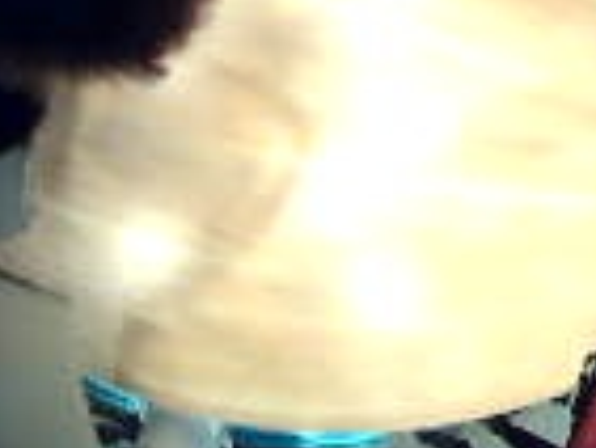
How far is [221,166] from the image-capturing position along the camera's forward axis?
1.034ft

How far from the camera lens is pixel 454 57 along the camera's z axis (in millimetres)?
280

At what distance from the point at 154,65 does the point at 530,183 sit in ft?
1.424

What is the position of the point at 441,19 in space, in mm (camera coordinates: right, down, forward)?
(146, -214, 268)

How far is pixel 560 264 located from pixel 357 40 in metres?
0.385

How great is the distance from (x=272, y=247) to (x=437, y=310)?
189mm

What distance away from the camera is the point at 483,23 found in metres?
0.267

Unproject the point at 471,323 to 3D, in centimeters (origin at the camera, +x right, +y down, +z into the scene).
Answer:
(18.8, 13.2, 35.8)

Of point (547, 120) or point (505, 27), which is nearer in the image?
point (505, 27)

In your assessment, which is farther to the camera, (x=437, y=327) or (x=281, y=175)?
(x=437, y=327)

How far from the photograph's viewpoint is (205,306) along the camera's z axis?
0.353m

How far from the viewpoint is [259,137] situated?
30.7 centimetres

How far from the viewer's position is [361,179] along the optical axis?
315 millimetres

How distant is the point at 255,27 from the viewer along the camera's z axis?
0.916ft

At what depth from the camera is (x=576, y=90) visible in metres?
0.285

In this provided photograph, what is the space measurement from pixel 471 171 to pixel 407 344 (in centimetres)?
20.9

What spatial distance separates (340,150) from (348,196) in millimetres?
46

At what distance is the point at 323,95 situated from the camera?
0.294 m

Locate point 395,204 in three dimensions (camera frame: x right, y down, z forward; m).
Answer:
(0.096, -0.016, 0.321)

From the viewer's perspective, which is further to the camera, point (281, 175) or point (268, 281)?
point (268, 281)

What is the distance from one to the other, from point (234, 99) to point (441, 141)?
0.702 ft
